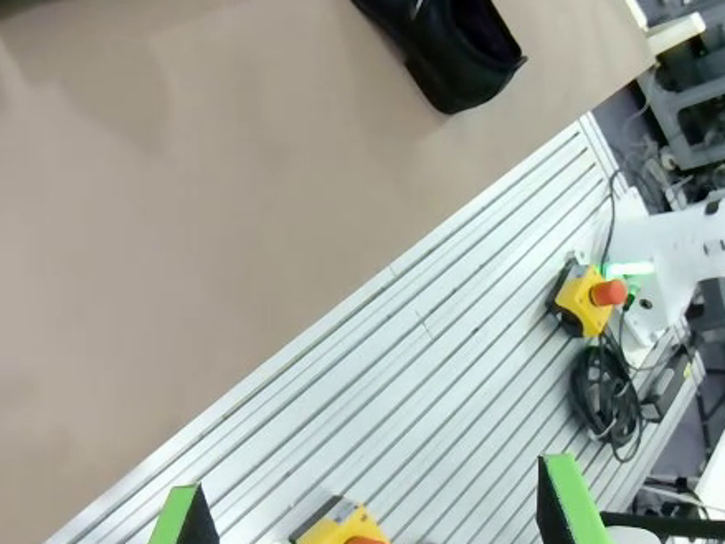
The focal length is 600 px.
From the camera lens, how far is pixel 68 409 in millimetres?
378

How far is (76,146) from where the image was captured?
16.00 inches

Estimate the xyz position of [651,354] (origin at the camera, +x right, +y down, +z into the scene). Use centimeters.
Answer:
(50.2, 13.7, 95.2)

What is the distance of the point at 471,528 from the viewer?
0.719 meters

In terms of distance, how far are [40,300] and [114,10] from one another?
9.47 inches

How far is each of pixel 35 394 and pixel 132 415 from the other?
0.073 m

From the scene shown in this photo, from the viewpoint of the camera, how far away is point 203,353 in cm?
43.8

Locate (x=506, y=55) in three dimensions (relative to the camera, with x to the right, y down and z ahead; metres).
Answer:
(0.137, -0.211, 0.544)

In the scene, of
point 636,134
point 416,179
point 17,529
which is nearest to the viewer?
point 17,529

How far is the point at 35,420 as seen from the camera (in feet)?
1.194

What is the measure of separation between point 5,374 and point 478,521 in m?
0.601

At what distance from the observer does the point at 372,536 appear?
1.865 feet

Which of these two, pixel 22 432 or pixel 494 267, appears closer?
pixel 22 432

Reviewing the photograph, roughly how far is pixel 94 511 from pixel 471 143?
52.7 centimetres

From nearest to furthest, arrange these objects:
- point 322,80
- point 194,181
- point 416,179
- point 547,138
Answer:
point 194,181, point 322,80, point 416,179, point 547,138

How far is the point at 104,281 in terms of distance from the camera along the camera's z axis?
0.406 meters

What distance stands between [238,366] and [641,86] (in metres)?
2.477

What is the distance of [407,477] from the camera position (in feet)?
2.225

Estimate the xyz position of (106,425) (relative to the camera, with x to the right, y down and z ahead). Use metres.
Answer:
(-0.183, 0.107, 0.390)

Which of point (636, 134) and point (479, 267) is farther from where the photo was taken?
point (636, 134)

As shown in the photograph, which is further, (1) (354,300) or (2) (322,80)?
(1) (354,300)

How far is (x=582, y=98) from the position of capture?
747mm

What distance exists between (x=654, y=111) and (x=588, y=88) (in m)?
1.944
